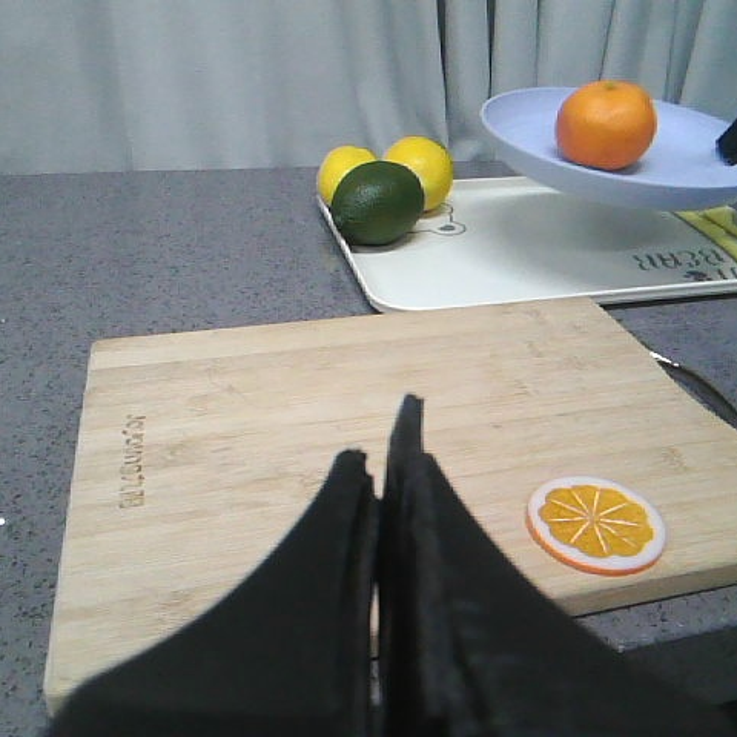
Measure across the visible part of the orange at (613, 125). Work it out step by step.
Actual span: about 7.2 cm
Edge pixels: (556, 125), (656, 125)
Apparent span = 656 - 556 = 100 px
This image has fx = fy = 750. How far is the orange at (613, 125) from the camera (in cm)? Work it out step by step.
Distance = focal length * actual span / apparent span = 750 * 7.2 / 100 = 54.0 cm
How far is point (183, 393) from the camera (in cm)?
40.6
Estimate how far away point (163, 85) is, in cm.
75.5
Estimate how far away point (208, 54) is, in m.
0.75
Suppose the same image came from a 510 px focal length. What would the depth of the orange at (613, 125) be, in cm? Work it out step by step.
Distance = focal length * actual span / apparent span = 510 * 7.2 / 100 = 36.7 cm
